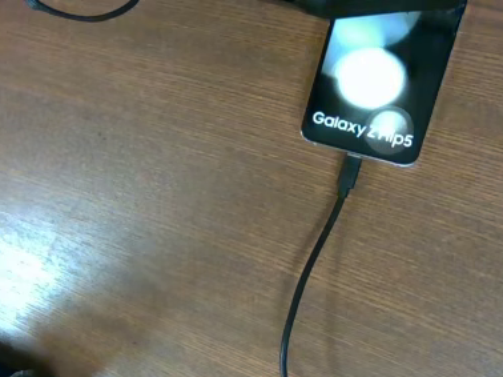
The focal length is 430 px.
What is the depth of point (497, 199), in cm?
24.3
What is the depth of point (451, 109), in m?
0.249
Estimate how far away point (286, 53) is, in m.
0.278
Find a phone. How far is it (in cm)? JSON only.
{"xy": [387, 51], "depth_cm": 25.4}
